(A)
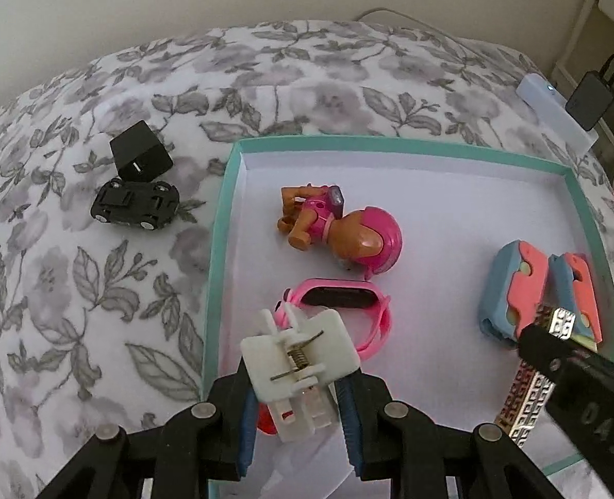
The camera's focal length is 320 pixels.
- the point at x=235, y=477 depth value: 0.060 meters
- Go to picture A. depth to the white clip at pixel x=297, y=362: 0.100 meters
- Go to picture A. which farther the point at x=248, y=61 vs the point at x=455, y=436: The point at x=248, y=61
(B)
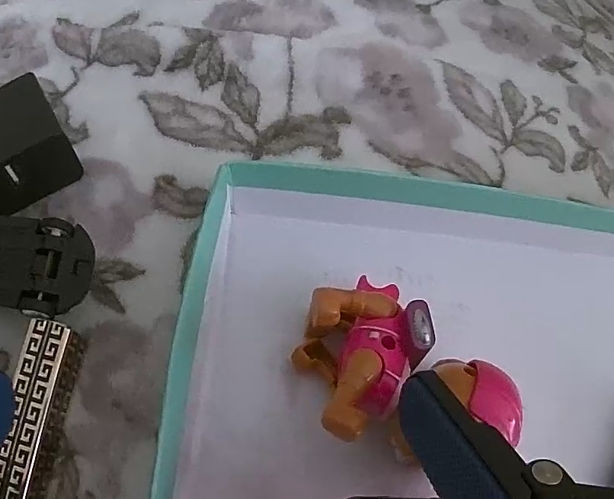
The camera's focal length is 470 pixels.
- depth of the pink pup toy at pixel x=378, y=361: 0.133 meters
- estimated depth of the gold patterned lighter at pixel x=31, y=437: 0.118 meters
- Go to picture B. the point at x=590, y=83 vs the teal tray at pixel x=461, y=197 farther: The point at x=590, y=83
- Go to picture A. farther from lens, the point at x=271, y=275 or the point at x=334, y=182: The point at x=334, y=182
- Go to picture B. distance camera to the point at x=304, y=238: 0.179 meters
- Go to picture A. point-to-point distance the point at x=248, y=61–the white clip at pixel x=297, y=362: 0.337 meters
